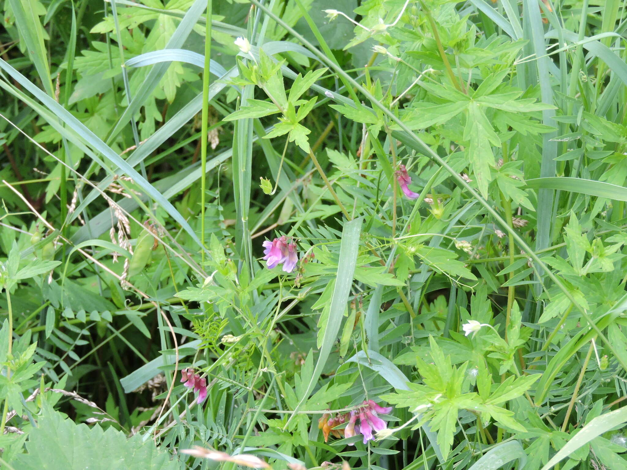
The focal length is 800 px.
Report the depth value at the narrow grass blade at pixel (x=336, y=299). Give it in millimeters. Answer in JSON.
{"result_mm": 420}
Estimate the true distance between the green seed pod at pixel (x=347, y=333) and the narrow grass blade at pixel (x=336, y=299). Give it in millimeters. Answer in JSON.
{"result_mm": 52}
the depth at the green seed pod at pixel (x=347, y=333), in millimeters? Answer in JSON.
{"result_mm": 466}
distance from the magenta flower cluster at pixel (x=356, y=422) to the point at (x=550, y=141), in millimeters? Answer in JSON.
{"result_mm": 202}
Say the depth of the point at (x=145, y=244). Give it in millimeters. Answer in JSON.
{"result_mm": 564}
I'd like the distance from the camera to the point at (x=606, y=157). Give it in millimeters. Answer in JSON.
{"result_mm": 459}
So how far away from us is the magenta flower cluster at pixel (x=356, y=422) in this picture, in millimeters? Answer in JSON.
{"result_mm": 467}
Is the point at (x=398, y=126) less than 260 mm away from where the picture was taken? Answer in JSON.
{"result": false}
